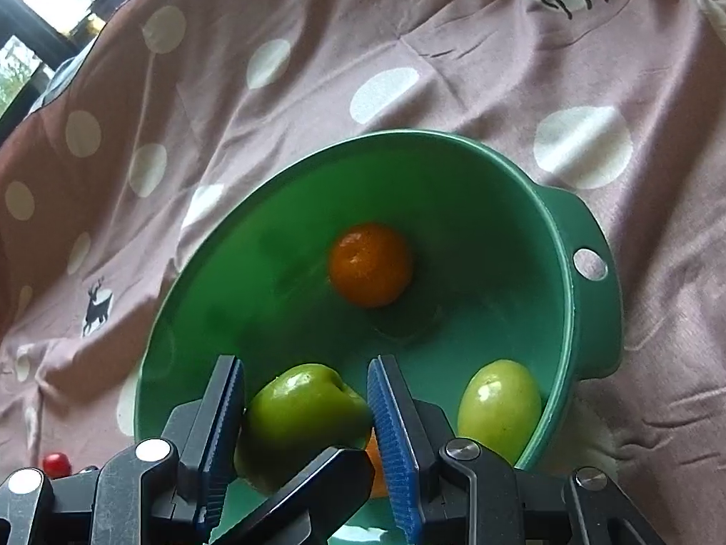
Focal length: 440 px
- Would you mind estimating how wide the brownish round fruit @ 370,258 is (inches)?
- About 1.7 in.
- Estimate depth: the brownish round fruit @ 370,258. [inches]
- Estimated at 8.7 in.
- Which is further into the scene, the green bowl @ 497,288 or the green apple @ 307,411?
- I'd go with the green bowl.
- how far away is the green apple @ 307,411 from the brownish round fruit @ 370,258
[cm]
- About 12.9 cm.
